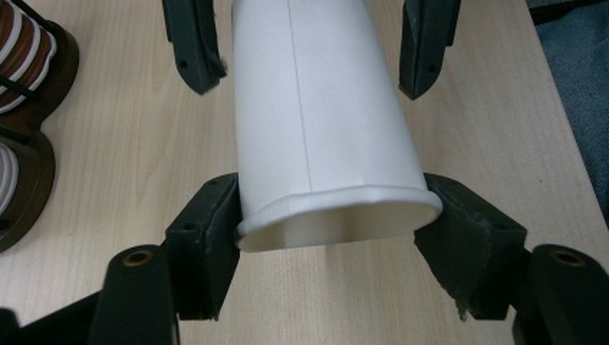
- Depth estimate for the point at <178, 120>, please. Report lengths in cm. Leave out the unit.
= 22.3
- Depth reading at the point at <23, 59>, in cm? Leave out the unit.
= 23.3
- From the camera, how far is the point at <229, 130>, in cm? Leave out the unit.
= 21.0
- Judging by depth only, is the point at <184, 63> nearer to the viewer than the point at <39, 167>?
= yes
- How far away does the point at <191, 281> sit from the point where this was shot, in cm? Leave out the unit.
= 6.6
